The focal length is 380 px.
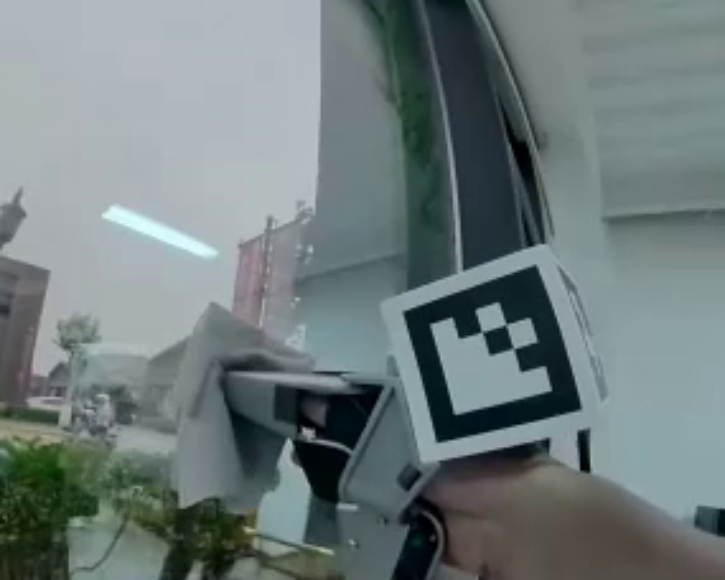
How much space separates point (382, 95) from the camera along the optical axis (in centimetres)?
107.8

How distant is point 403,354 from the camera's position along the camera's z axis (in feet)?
0.483

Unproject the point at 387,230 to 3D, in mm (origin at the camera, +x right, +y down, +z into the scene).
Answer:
(57, -131, 900)

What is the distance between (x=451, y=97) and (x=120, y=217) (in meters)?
0.868

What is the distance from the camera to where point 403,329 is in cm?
15.0

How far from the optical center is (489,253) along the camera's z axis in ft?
2.743

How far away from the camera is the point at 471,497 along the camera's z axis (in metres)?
0.151

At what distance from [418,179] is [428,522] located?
0.877 m

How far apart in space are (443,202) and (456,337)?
2.642 feet

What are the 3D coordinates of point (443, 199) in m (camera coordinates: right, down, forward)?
(0.181, -0.198, 0.912)

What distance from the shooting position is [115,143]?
0.462m

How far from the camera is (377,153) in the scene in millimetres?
967

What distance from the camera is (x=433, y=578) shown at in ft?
0.529

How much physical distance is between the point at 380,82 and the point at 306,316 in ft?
2.480

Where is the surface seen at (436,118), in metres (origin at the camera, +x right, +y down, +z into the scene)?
(0.194, -0.419, 0.998)

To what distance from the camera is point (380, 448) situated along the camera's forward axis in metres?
0.154
